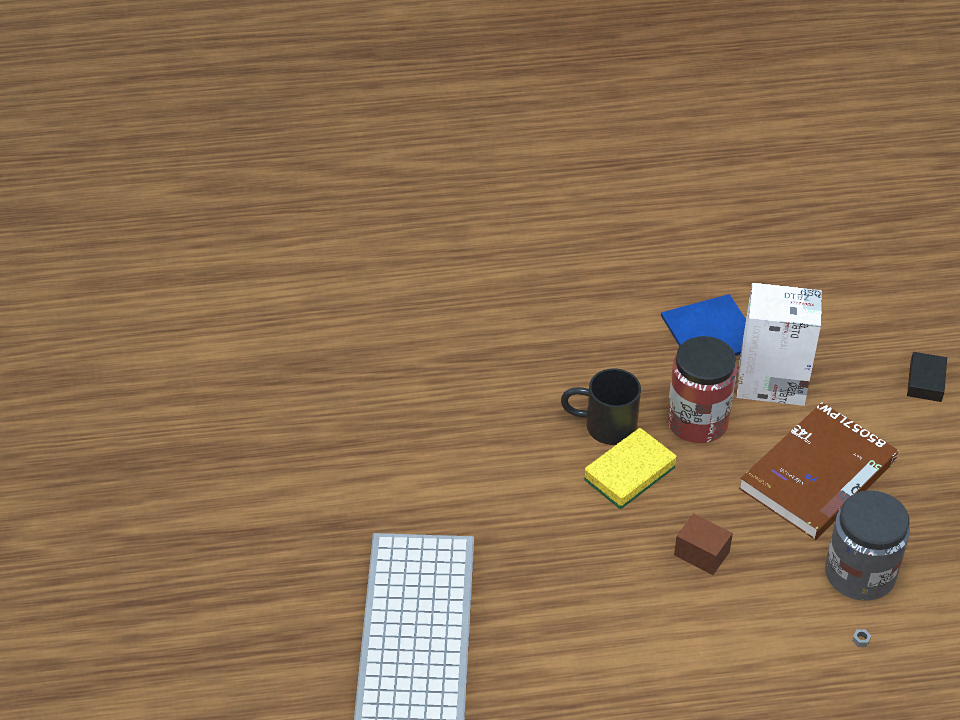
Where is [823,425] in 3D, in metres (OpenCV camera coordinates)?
(0.462, 0.088, 2.360)

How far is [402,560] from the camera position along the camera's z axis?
2.217 m

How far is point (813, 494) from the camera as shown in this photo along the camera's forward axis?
2280 mm

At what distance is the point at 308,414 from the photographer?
240.4 cm

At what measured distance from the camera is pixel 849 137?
2800mm

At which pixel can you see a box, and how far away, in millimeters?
(927, 376), 2420 millimeters

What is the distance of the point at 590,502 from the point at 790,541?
0.861 ft

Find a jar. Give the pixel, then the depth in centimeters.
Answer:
[867,545], 211.3 centimeters

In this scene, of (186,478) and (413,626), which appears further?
(186,478)

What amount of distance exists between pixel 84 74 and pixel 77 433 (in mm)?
789

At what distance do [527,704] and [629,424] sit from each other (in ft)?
1.430

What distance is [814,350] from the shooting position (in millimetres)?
2331

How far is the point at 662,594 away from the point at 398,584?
33.1 cm

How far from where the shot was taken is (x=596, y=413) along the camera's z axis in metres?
2.334

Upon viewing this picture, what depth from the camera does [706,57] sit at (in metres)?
2.941

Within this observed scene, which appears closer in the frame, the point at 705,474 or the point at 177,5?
the point at 705,474

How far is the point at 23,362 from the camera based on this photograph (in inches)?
97.24

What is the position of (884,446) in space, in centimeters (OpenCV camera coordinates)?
(53.9, 11.5, 233.5)
